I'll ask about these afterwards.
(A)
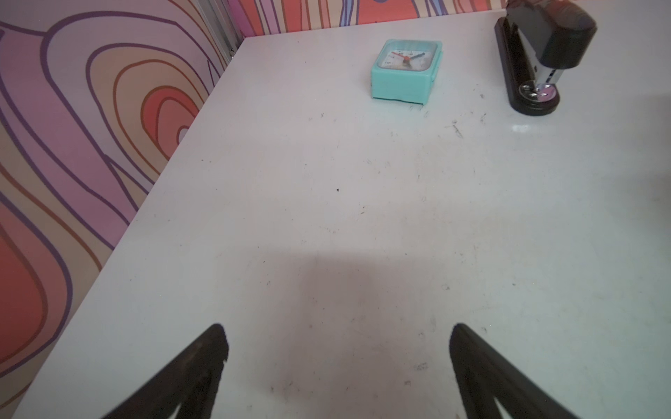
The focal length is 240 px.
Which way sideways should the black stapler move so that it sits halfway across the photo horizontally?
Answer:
Left.
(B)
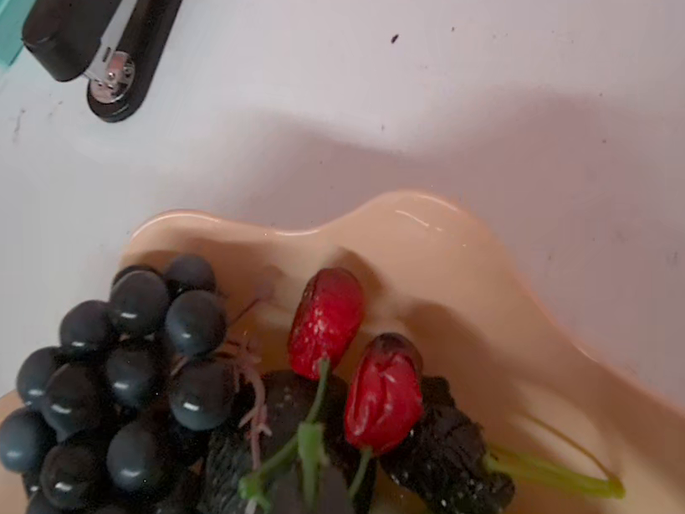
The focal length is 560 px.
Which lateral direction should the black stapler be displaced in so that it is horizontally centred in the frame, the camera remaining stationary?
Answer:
Right.
